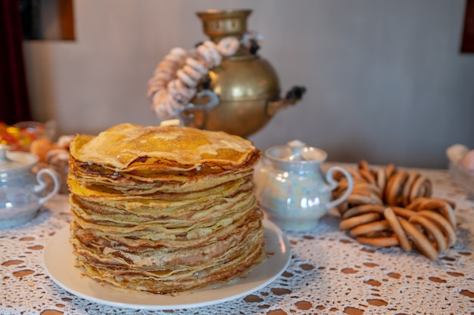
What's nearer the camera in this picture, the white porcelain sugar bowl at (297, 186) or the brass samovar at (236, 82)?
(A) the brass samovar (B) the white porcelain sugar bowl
(B)
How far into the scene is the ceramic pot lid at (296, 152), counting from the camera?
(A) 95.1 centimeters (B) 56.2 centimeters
(A)
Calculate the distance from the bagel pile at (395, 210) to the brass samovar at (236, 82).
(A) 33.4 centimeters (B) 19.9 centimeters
(A)
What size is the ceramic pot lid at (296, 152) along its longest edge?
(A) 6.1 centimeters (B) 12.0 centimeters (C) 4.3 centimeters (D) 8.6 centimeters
(D)
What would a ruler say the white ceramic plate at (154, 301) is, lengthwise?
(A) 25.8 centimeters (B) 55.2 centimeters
(A)
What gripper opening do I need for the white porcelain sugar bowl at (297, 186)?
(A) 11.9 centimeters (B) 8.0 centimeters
(A)
